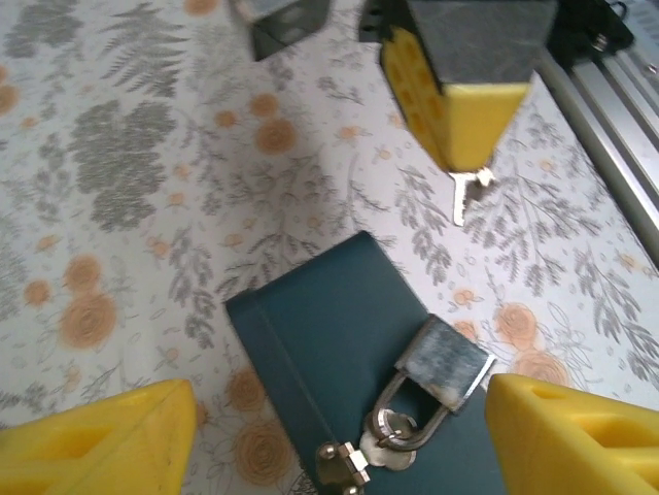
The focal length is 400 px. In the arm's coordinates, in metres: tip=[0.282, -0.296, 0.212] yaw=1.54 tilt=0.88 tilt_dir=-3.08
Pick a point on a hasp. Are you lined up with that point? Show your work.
Hasp: pixel (340, 462)
Where the gripper would land, going straight down: (359, 408)
Error right in the image ≈ -0.008 m
Error up in the image ≈ -0.018 m
Image right, in the arm's axes = (cos(yaw), sin(yaw)) = (cos(1.54), sin(1.54)) = (0.031, 1.000)
Image up, in the arm's axes = (-sin(yaw), cos(yaw)) = (-1.000, 0.031)
Move = error right * image right + error up * image up = -0.008 * (0.031, 1.000) + (-0.018) * (-1.000, 0.031) = (0.018, -0.009) m
Target = tip + move = (0.282, -0.296) + (0.018, -0.009) = (0.300, -0.305) m
Length of the move = sqrt(0.018^2 + (-0.009)^2) = 0.02012 m
Lined up (within 0.02 m)? 0.02012 >= 0.02, so no
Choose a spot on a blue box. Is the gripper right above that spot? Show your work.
Blue box: pixel (330, 330)
Where the gripper would land, going straight down: (359, 408)
Error right in the image ≈ -0.012 m
Error up in the image ≈ 0.032 m
Image right, in the arm's axes = (cos(yaw), sin(yaw)) = (cos(1.54), sin(1.54)) = (0.031, 1.000)
Image up, in the arm's axes = (-sin(yaw), cos(yaw)) = (-1.000, 0.031)
Move = error right * image right + error up * image up = -0.012 * (0.031, 1.000) + 0.032 * (-1.000, 0.031) = (-0.032, -0.011) m
Target = tip + move = (0.282, -0.296) + (-0.032, -0.011) = (0.250, -0.307) m
Length of the move = sqrt((-0.032)^2 + (-0.011)^2) = 0.034 m
Lined up (within 0.02 m)? 0.034 >= 0.02, so no
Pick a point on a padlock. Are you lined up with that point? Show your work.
Padlock: pixel (443, 361)
Where the gripper would land, going straight down: (359, 408)
Error right in the image ≈ 0.032 m
Error up in the image ≈ 0.016 m
Image right, in the arm's axes = (cos(yaw), sin(yaw)) = (cos(1.54), sin(1.54)) = (0.031, 1.000)
Image up, in the arm's axes = (-sin(yaw), cos(yaw)) = (-1.000, 0.031)
Move = error right * image right + error up * image up = 0.032 * (0.031, 1.000) + 0.016 * (-1.000, 0.031) = (-0.015, 0.032) m
Target = tip + move = (0.282, -0.296) + (-0.015, 0.032) = (0.267, -0.264) m
Length of the move = sqrt((-0.015)^2 + 0.032^2) = 0.035 m
Lined up (within 0.02 m)? 0.035 >= 0.02, so no
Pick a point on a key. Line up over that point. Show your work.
Key: pixel (462, 198)
Where the gripper would land, going straight down: (359, 408)
Error right in the image ≈ 0.049 m
Error up in the image ≈ 0.087 m
Image right, in the arm's axes = (cos(yaw), sin(yaw)) = (cos(1.54), sin(1.54)) = (0.031, 1.000)
Image up, in the arm's axes = (-sin(yaw), cos(yaw)) = (-1.000, 0.031)
Move = error right * image right + error up * image up = 0.049 * (0.031, 1.000) + 0.087 * (-1.000, 0.031) = (-0.085, 0.052) m
Target = tip + move = (0.282, -0.296) + (-0.085, 0.052) = (0.197, -0.244) m
Length of the move = sqrt((-0.085)^2 + 0.052^2) = 0.100 m
Already lined up (within 0.02 m)? 0.100 >= 0.02, so no
